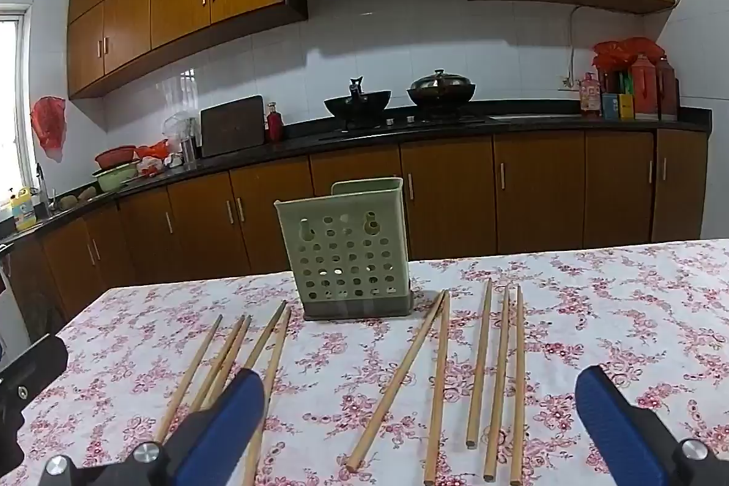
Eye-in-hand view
For this photo, is the thin stick at pixel x=353, y=464 or the pale green perforated utensil holder closer to the camera? Use a full sentence. Answer: Between the thin stick at pixel x=353, y=464 and the pale green perforated utensil holder, the one that comes first in depth is the thin stick.
Is the pale green perforated utensil holder more than 6 cm in width? (yes/no) Answer: Yes.
